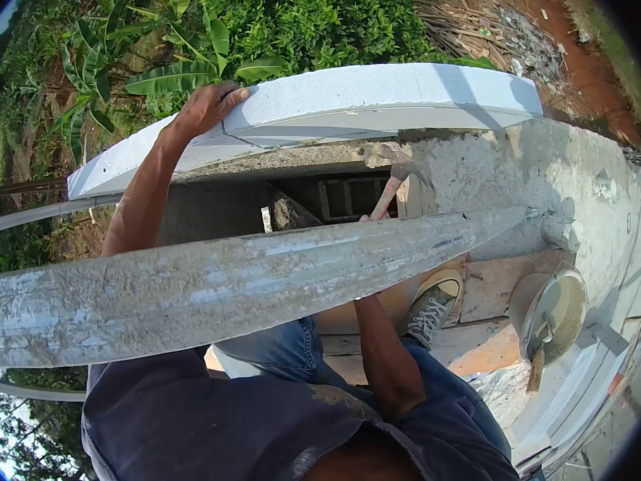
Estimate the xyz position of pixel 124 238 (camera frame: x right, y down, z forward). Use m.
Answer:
(-0.236, -0.004, 0.229)

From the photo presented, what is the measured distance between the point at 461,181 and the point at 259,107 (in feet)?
1.622

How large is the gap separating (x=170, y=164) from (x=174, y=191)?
0.878 meters

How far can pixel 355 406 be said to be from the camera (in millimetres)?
269

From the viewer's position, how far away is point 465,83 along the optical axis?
295 millimetres

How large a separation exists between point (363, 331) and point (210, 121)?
426 mm

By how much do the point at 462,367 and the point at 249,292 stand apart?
2.501ft

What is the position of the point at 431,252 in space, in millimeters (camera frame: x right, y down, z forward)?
(66, 7, 136)

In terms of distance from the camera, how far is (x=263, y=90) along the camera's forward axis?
1.106 ft

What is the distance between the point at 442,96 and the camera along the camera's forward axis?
0.309 meters

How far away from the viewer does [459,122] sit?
0.495 m

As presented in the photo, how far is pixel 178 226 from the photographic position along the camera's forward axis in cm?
112.2

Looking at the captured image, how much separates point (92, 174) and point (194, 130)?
40.9 centimetres

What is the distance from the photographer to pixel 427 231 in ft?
0.463

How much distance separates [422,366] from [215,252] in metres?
0.450

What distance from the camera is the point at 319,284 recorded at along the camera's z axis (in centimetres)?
9.0

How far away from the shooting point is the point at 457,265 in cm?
51.6

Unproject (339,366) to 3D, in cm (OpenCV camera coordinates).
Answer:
(6.0, 36.2, 64.3)
